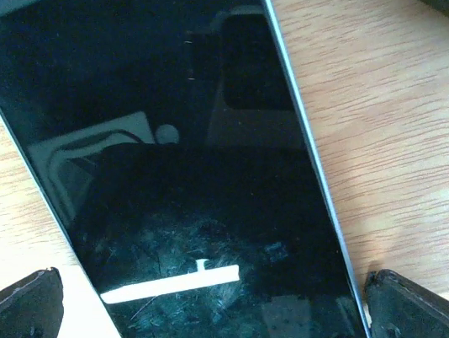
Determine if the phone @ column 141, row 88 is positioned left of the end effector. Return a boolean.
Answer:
True
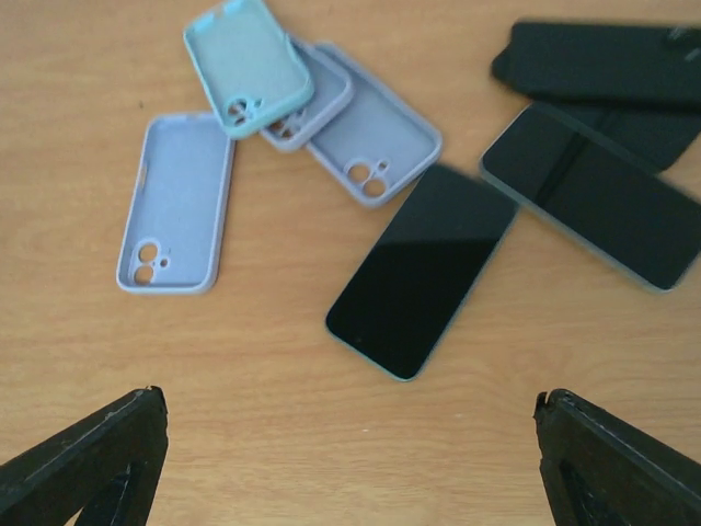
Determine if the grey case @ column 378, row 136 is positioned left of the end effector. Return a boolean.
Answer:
False
